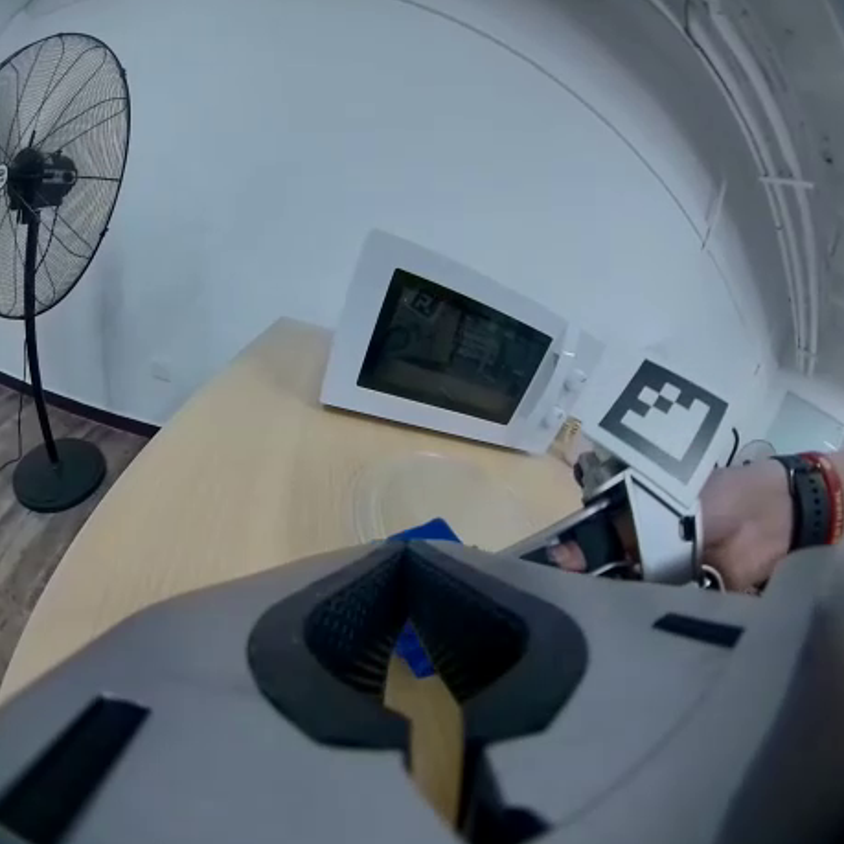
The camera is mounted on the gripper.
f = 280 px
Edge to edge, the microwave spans 239 millimetres.
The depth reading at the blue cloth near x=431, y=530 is 181 millimetres.
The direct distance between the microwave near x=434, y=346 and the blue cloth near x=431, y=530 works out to 263 millimetres.
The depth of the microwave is 384 millimetres.
